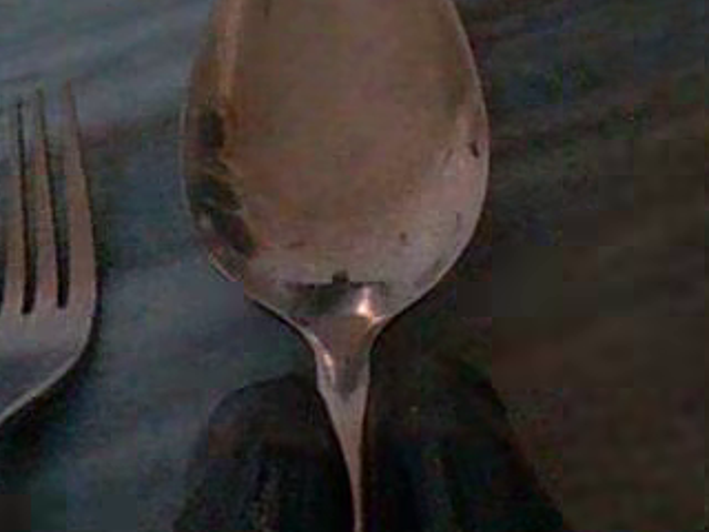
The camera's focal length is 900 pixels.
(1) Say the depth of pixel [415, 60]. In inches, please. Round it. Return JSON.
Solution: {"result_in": 5}
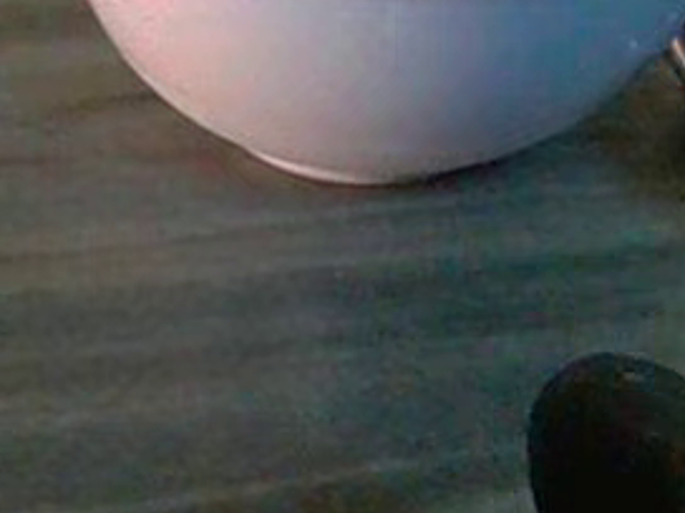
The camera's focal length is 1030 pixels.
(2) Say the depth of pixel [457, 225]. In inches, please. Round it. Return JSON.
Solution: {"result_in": 9}
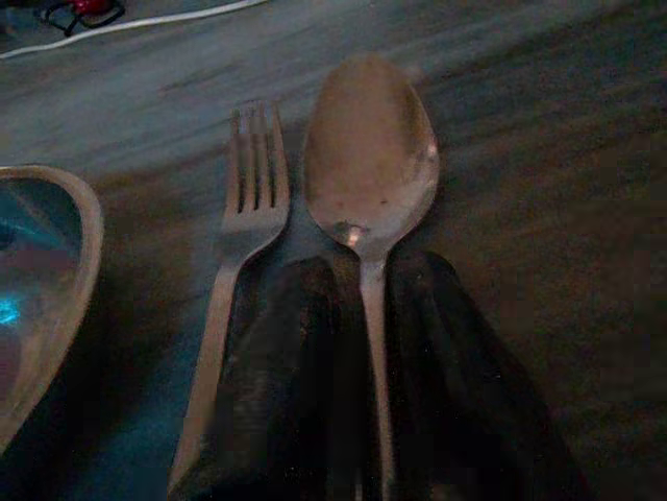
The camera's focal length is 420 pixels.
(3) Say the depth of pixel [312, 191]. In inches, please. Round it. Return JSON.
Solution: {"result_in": 5}
